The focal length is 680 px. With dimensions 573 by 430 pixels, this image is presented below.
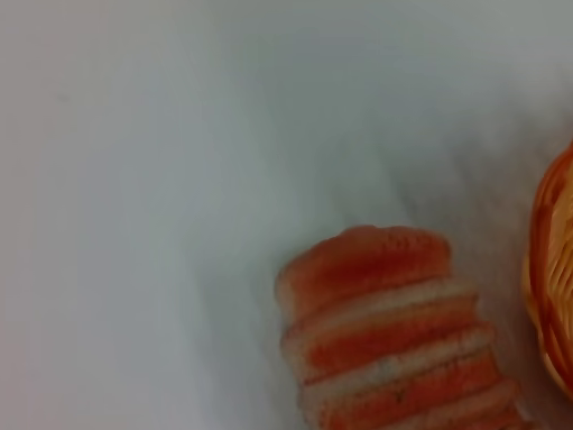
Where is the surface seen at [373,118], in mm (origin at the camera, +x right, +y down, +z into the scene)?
(31, -34, 241)

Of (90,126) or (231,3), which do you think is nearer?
(90,126)

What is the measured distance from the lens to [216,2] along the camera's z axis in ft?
0.782

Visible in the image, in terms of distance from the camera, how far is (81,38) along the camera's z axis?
0.218 meters

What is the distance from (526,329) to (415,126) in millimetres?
80

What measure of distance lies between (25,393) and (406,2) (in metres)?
0.192

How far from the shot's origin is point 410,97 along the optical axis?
0.250 meters

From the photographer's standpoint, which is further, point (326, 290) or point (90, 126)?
point (90, 126)

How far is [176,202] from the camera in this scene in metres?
0.208

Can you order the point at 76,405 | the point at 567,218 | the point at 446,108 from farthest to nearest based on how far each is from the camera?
the point at 446,108 > the point at 567,218 > the point at 76,405

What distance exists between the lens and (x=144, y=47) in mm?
223

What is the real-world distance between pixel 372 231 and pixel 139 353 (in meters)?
0.073

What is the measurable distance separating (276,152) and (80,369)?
0.091 m

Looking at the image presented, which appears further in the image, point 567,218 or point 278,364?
point 567,218

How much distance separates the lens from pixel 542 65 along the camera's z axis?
275 millimetres

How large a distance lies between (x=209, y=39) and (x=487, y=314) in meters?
0.131

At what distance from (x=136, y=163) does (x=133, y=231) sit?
0.073ft

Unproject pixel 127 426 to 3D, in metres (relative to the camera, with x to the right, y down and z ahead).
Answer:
(-0.042, 0.056, 0.181)

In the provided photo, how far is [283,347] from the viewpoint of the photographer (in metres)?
0.190

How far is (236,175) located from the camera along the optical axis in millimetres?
217

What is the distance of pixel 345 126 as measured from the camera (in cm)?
23.7

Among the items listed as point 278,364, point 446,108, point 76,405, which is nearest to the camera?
point 76,405

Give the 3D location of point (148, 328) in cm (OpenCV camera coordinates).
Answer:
(-3.9, 3.2, 19.2)
